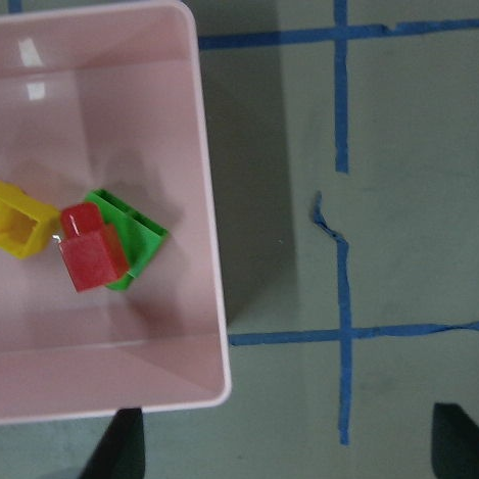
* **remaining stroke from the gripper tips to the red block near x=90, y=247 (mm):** 164
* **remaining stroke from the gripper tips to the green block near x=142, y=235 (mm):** 193
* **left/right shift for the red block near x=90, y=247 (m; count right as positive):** -0.120
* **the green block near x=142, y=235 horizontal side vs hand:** left
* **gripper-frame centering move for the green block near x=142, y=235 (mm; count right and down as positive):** -91, -44
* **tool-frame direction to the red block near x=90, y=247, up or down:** up
